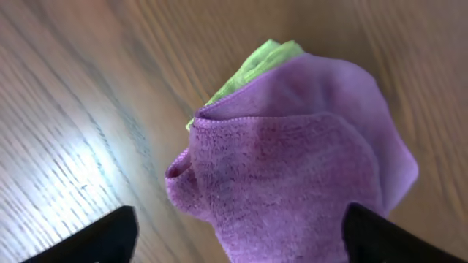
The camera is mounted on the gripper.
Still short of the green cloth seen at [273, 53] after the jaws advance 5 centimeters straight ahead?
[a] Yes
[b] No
a
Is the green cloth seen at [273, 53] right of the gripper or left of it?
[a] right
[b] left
a
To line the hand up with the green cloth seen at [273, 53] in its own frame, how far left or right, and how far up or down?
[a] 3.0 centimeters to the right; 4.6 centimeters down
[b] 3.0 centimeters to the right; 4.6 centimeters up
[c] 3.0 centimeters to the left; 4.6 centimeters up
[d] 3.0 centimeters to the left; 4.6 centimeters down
b
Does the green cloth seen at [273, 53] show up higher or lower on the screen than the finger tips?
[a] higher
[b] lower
a
